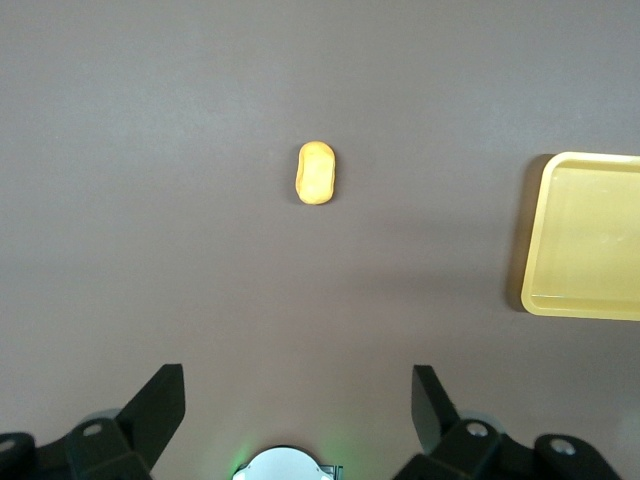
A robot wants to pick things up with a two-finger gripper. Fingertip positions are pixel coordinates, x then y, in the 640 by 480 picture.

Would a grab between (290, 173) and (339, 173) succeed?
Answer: Yes

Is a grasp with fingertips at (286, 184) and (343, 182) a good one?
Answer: Yes

